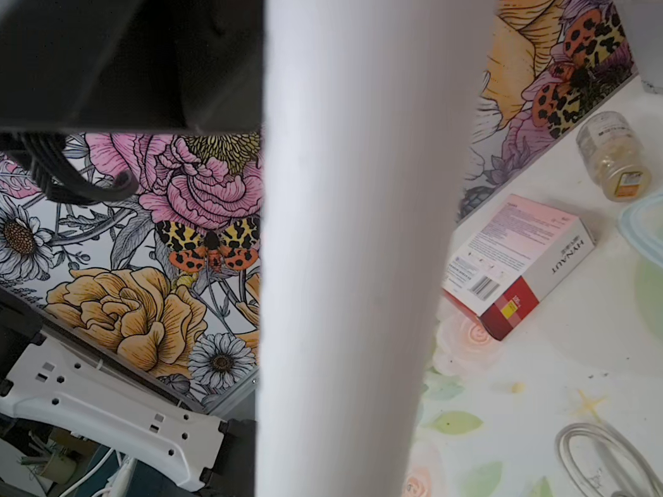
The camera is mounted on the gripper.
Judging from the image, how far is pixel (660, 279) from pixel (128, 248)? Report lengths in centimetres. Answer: 63 centimetres
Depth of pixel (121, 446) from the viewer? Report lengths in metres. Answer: 0.37 metres
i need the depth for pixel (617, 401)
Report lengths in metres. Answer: 0.33 metres
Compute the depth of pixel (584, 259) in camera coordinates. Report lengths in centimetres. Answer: 44 centimetres
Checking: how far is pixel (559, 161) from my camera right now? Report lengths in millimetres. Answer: 546 millimetres
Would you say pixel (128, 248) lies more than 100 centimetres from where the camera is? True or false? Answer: False
